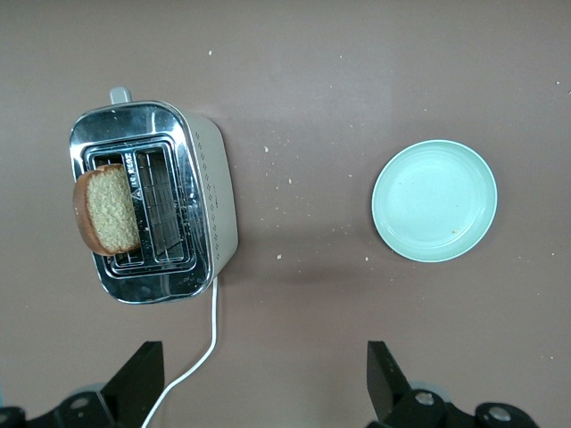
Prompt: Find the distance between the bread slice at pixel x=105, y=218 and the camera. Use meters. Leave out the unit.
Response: 0.394

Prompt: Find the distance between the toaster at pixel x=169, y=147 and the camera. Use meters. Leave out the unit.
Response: 0.401

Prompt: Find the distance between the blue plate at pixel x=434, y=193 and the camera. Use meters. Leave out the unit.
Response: 0.566

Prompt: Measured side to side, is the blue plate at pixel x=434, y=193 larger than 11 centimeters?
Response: yes

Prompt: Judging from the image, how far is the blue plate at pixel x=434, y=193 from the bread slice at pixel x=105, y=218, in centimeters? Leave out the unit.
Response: 48.3

